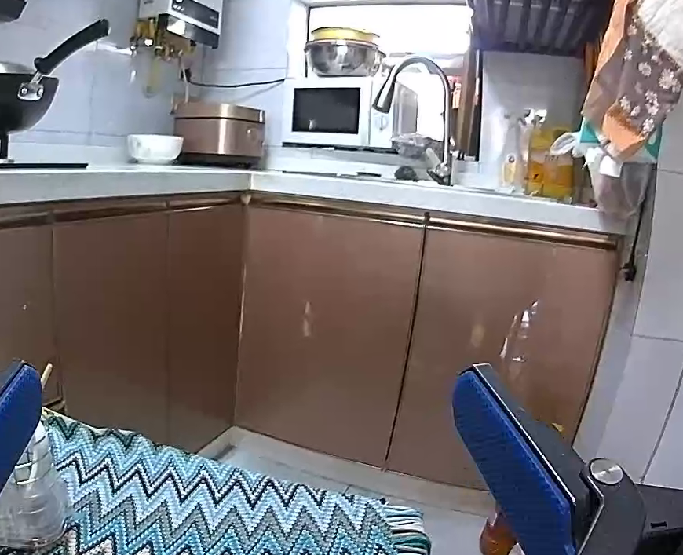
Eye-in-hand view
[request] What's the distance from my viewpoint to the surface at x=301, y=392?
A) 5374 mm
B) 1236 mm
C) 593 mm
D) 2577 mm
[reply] B)
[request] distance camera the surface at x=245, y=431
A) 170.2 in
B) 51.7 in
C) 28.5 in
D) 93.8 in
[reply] B)
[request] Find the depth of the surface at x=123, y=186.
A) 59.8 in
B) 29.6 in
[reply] B)
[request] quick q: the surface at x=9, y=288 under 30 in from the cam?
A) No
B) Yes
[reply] B)
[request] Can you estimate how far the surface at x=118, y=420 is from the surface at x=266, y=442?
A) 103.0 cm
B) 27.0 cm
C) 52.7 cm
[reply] C)
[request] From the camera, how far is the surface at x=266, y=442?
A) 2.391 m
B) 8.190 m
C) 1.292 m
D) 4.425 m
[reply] C)
